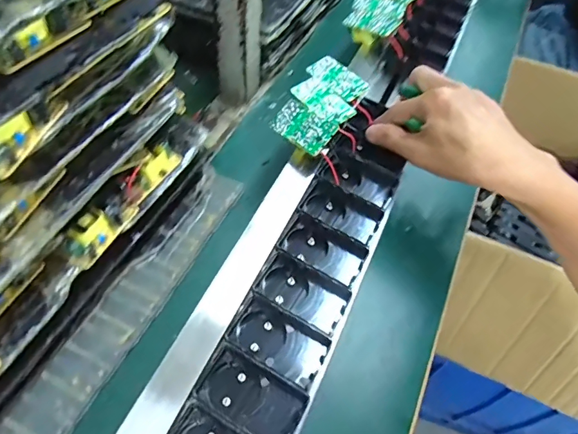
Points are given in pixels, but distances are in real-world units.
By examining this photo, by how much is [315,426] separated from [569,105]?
0.721 m

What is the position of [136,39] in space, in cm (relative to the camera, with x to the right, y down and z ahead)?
(-11.4, -13.2, 32.2)

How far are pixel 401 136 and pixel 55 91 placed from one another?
0.280 metres

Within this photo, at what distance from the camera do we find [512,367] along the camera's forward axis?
22.53 inches

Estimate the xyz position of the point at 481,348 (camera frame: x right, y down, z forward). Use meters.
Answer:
(0.254, 0.174, 0.570)

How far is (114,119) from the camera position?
317mm

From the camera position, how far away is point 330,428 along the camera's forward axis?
14.17 inches

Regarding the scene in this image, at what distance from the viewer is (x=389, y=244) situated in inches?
18.39

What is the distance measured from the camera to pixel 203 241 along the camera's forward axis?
430mm

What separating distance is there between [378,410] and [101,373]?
0.232 m

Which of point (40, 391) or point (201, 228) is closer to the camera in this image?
point (40, 391)

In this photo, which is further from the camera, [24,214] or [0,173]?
[24,214]

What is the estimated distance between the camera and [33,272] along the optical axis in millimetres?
330

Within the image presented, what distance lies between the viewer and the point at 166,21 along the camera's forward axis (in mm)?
339

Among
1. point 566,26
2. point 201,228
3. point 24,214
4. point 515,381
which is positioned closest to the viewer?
point 24,214

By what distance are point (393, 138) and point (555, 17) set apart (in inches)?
31.44

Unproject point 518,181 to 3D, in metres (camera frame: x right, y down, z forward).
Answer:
(0.182, -0.028, 0.342)

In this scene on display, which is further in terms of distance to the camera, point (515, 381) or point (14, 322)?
point (515, 381)

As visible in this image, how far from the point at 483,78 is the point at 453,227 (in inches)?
15.57

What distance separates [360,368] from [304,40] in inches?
18.26

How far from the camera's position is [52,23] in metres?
0.261

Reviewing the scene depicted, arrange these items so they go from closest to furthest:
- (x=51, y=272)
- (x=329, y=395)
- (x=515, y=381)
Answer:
(x=51, y=272), (x=329, y=395), (x=515, y=381)

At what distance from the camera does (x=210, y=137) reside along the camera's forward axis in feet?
1.677
